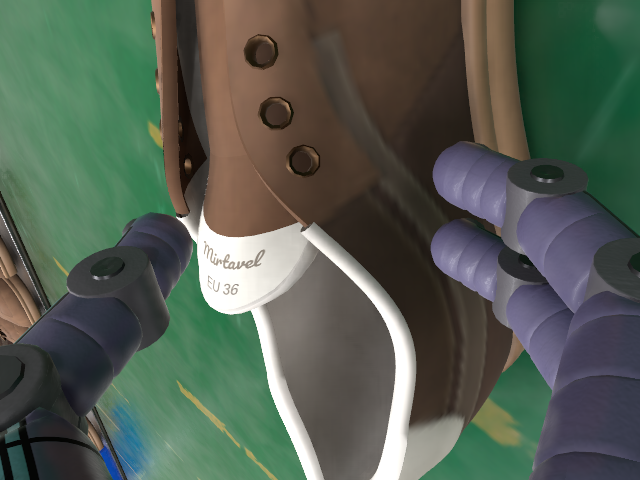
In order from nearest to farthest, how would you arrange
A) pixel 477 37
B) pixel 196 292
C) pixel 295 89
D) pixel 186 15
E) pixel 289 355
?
pixel 295 89 → pixel 477 37 → pixel 186 15 → pixel 289 355 → pixel 196 292

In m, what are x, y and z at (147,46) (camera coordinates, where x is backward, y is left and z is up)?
(-0.264, 0.085, 0.095)

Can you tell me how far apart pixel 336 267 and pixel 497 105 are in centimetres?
8.0

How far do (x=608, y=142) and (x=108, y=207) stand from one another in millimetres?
378

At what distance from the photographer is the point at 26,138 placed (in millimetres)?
480

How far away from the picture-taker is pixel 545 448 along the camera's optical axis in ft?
0.147

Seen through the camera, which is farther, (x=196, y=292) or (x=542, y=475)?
(x=196, y=292)

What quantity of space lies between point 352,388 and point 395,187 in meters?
0.096

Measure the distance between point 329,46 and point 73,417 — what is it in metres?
0.076

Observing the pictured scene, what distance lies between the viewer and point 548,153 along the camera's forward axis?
15.2 centimetres

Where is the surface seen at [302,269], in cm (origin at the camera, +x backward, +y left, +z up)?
(-11.2, 0.4, -0.6)

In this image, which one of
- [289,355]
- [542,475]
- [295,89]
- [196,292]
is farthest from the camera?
[196,292]

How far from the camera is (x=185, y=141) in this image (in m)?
0.140

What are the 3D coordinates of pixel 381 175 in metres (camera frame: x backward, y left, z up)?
(-0.111, -0.013, 0.013)

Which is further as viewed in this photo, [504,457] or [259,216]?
[504,457]

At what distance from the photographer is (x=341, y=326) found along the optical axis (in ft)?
0.633

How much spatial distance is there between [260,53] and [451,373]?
0.088 meters

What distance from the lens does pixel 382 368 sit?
194 mm

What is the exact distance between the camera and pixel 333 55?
0.103m

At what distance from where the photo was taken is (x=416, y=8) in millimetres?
111

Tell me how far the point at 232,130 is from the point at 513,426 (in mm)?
179

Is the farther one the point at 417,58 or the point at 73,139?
the point at 73,139

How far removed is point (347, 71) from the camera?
4.15 inches
